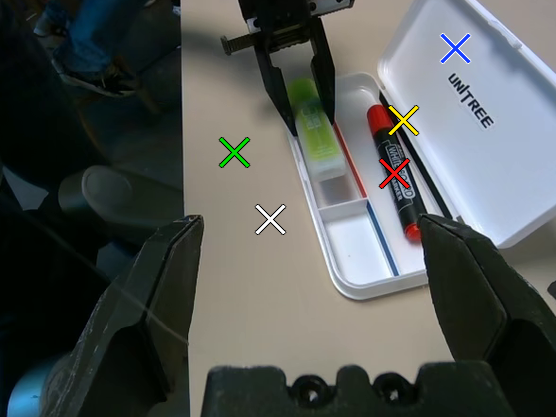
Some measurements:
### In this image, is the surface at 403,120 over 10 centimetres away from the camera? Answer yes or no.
yes

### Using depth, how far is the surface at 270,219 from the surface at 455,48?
17.7 centimetres

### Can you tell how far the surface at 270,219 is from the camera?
26.9 centimetres

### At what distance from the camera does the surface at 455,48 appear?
25.6 centimetres

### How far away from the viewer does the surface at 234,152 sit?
31.2 centimetres

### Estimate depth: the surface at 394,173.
26.0 centimetres

